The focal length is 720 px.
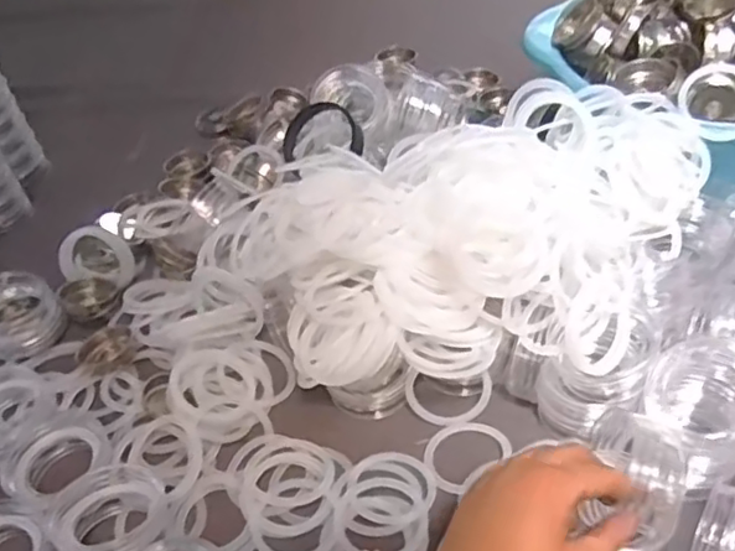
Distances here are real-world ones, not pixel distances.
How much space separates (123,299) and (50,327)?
60 millimetres

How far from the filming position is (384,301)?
465 mm

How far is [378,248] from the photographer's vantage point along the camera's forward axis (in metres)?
0.47

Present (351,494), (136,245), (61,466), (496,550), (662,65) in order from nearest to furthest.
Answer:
(496,550) < (351,494) < (61,466) < (662,65) < (136,245)

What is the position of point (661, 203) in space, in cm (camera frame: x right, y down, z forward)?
(19.5, -4.7, 48.2)

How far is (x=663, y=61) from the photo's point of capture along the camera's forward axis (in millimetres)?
571

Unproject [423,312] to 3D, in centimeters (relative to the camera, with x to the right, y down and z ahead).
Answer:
(3.6, 2.4, 45.8)

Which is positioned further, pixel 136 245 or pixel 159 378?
pixel 136 245

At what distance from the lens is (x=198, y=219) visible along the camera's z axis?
0.61 meters

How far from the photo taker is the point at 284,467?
486 mm

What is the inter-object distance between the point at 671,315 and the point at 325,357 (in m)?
0.23

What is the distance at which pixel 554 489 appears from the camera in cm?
33.7

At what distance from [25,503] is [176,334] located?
0.480ft

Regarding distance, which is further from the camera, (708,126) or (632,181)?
(708,126)

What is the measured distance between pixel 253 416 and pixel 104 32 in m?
0.72

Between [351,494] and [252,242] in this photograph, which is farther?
[252,242]

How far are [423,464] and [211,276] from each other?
217mm

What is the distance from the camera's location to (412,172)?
0.50 m

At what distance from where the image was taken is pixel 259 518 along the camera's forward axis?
1.479 feet

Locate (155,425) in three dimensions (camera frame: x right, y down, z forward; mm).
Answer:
(-147, 105, 501)

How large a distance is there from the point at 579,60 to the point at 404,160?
21.5 cm

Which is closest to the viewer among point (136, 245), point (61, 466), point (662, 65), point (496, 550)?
point (496, 550)

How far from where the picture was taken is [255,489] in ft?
1.52
